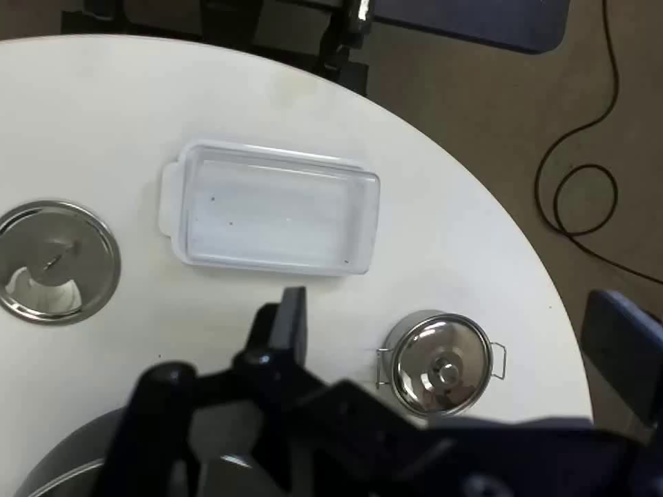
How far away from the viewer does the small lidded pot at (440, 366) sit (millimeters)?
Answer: Approximately 442 mm.
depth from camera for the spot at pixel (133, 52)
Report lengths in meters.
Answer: Close to 0.396 m.
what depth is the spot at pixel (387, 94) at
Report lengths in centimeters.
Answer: About 118.1 cm.
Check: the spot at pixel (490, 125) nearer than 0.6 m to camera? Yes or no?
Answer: No.
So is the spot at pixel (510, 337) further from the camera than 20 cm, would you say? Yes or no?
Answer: Yes.
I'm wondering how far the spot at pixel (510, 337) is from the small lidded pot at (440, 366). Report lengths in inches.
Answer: Roughly 3.8 in in a straight line.
